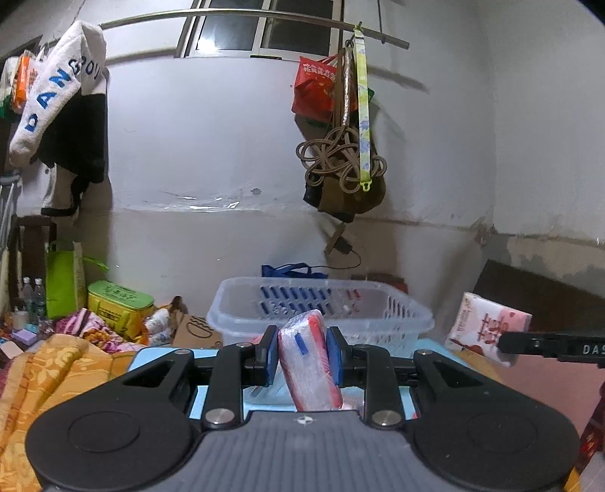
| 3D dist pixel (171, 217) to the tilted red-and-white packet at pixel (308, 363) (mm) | 1062 |
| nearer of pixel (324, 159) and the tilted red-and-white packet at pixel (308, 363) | tilted red-and-white packet at pixel (308, 363) |
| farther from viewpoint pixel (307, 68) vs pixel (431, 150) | pixel (431, 150) |
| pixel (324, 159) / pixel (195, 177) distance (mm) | 514 |
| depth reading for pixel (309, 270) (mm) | 1141 |
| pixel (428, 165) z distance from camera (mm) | 1142 |
